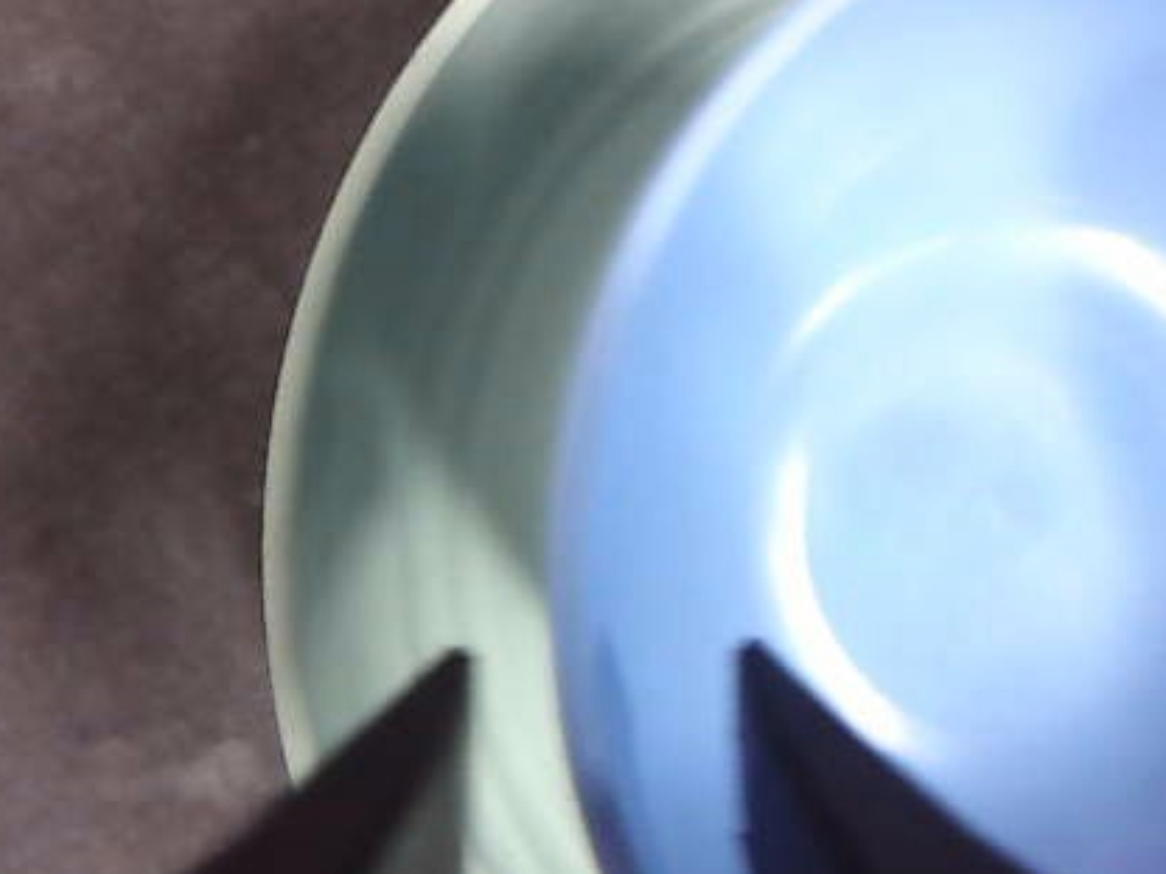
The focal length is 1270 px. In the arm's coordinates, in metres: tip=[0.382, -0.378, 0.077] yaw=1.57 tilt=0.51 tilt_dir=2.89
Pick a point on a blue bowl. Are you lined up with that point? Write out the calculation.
Blue bowl: at (1032, 368)
Where the gripper would land: (619, 682)
Gap right in the image: about 0.062 m
Gap up in the image: about 0.036 m
Image right, in the arm's axes = (cos(yaw), sin(yaw)) = (cos(1.57), sin(1.57)) = (0.001, 1.000)
Image up, in the arm's axes = (-sin(yaw), cos(yaw)) = (-1.000, 0.001)
Move = gap right * image right + gap up * image up = 0.062 * (0.001, 1.000) + 0.036 * (-1.000, 0.001) = (-0.036, 0.062) m
New position = tip + move = (0.382, -0.378) + (-0.036, 0.062) = (0.346, -0.316) m
Distance to move = sqrt((-0.036)^2 + 0.062^2) = 0.072 m
Lined up (within 0.02 m)? 0.072 >= 0.02, so no
